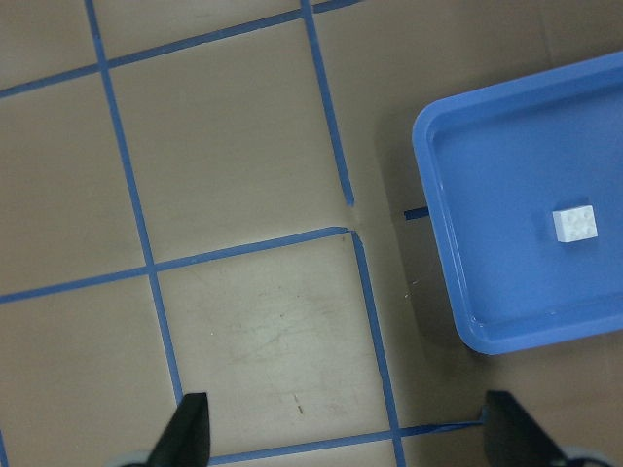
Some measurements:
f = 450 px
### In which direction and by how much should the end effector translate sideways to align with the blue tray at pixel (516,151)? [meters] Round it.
For the blue tray at pixel (516,151): 0.20 meters to the right.

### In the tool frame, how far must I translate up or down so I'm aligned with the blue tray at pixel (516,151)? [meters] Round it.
In the gripper's frame, the vertical correction needed to align with the blue tray at pixel (516,151) is 0.11 meters up.

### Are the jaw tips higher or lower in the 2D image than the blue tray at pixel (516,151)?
The jaw tips are lower in the 2D image.

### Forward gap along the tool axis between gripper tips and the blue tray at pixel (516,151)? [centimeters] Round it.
The blue tray at pixel (516,151): 33 centimeters.

